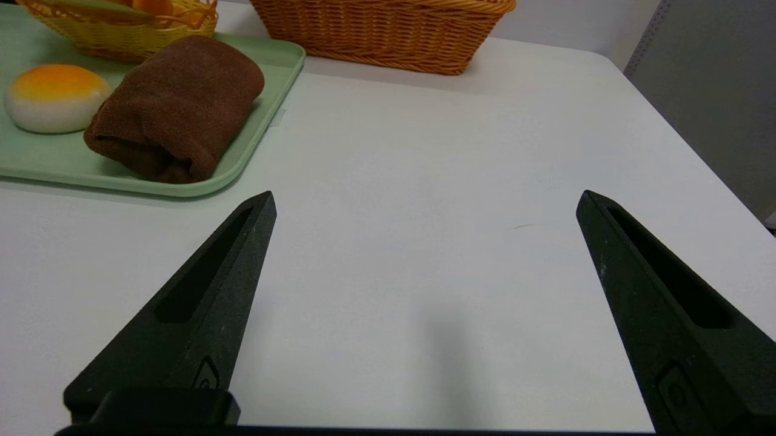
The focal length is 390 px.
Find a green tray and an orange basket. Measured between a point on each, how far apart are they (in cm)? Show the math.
Green tray: at (50, 158), depth ≈ 26.5 cm
Orange basket: at (421, 35), depth ≈ 40.3 cm
Gap across the image ≈ 30.2 cm
Depth gap = 40.3 - 26.5 = 13.8 cm
Distance = √(gap across the image² + depth gap²) = √(30.2² + 13.8²) = 33.2 cm
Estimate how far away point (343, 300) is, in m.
0.21
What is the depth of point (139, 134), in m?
0.23
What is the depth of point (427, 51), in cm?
42.2
